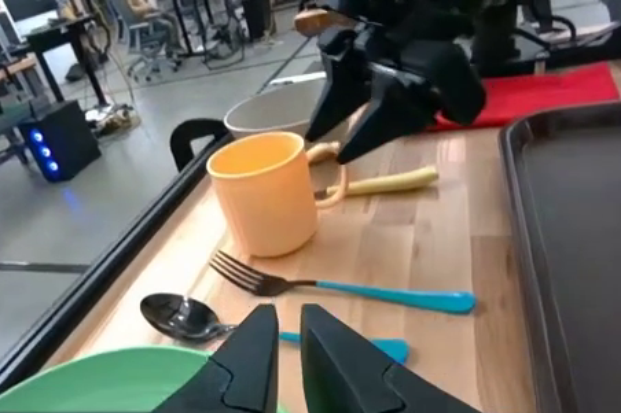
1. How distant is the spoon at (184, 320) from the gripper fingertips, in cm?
Approximately 23.3 centimetres.
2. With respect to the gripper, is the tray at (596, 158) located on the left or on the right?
Right.
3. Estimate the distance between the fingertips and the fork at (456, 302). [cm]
I'd put it at 22.4 centimetres.
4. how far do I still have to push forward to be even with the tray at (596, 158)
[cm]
30.2 centimetres along the approach axis.
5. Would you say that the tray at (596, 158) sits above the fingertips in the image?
Yes.
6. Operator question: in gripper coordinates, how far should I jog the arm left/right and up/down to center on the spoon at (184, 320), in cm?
Move 6.2 centimetres left and 10.6 centimetres down.
